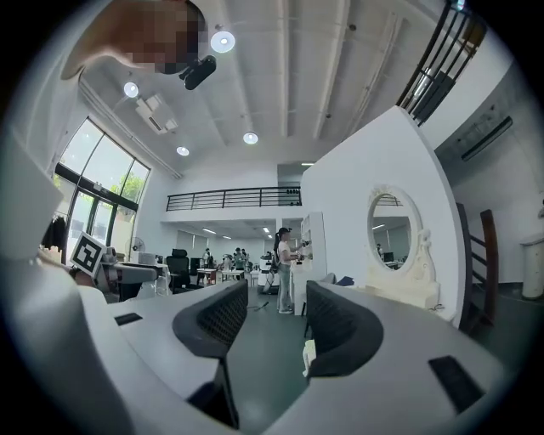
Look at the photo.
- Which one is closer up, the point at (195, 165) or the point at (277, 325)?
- The point at (277, 325).
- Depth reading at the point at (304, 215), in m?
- 4.28 m.
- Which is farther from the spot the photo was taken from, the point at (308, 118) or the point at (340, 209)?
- The point at (308, 118).
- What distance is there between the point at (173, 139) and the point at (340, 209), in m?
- 7.01 m.
